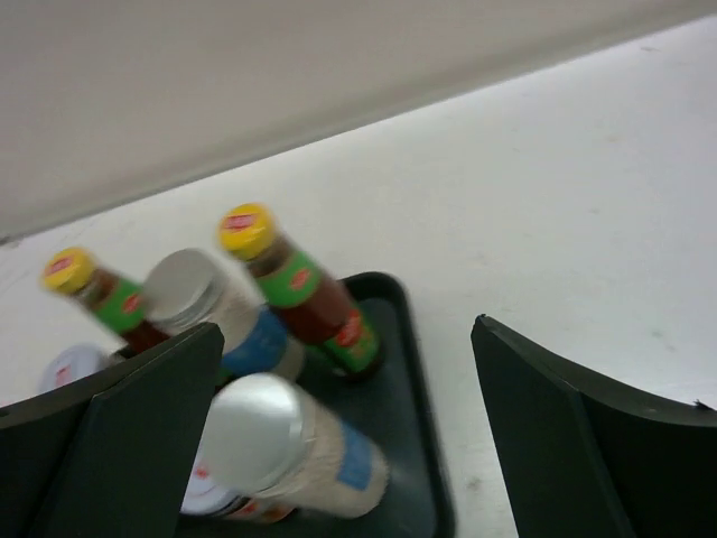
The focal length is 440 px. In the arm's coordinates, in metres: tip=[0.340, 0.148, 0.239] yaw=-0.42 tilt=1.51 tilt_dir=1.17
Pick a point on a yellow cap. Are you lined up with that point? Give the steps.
Yellow cap: pixel (71, 268)
Spot straight below the gripper: (460, 470)
Error right in the picture: about -0.200 m
Error up in the picture: about 0.097 m
Picture right, in the arm's axes = (cos(yaw), sin(yaw)) = (cos(-0.42), sin(-0.42)) = (0.913, -0.408)
Picture up, in the arm's axes = (-sin(yaw), cos(yaw)) = (0.408, 0.913)
Move = error right * picture right + error up * picture up = -0.200 * (0.913, -0.408) + 0.097 * (0.408, 0.913) = (-0.143, 0.170) m
Target = tip + move = (0.340, 0.148) + (-0.143, 0.170) = (0.197, 0.318) m
Length of the move = sqrt((-0.143)^2 + 0.170^2) = 0.222 m
Lined up (within 0.02 m)? 0.222 >= 0.02, so no
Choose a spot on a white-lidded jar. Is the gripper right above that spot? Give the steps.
White-lidded jar: pixel (275, 445)
Spot straight below the gripper: (460, 470)
Error right in the picture: about -0.064 m
Error up in the picture: about -0.013 m (as if seen from straight overhead; perspective puts the point's pixel above the landing spot)
Picture right, in the arm's axes = (cos(yaw), sin(yaw)) = (cos(-0.42), sin(-0.42)) = (0.913, -0.408)
Picture up, in the arm's axes = (-sin(yaw), cos(yaw)) = (0.408, 0.913)
Move = error right * picture right + error up * picture up = -0.064 * (0.913, -0.408) + (-0.013) * (0.408, 0.913) = (-0.064, 0.014) m
Target = tip + move = (0.340, 0.148) + (-0.064, 0.014) = (0.276, 0.162) m
Length of the move = sqrt((-0.064)^2 + 0.014^2) = 0.066 m
Lined up (within 0.02 m)? 0.066 >= 0.02, so no
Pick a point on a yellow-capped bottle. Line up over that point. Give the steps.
Yellow-capped bottle: pixel (105, 294)
Spot straight below the gripper: (460, 470)
Error right in the picture: about -0.199 m
Error up in the picture: about 0.095 m
Picture right, in the arm's axes = (cos(yaw), sin(yaw)) = (cos(-0.42), sin(-0.42)) = (0.913, -0.408)
Picture up, in the arm's axes = (-sin(yaw), cos(yaw)) = (0.408, 0.913)
Move = error right * picture right + error up * picture up = -0.199 * (0.913, -0.408) + 0.095 * (0.408, 0.913) = (-0.143, 0.168) m
Target = tip + move = (0.340, 0.148) + (-0.143, 0.168) = (0.197, 0.316) m
Length of the move = sqrt((-0.143)^2 + 0.168^2) = 0.221 m
Already lined up (within 0.02 m)? 0.221 >= 0.02, so no
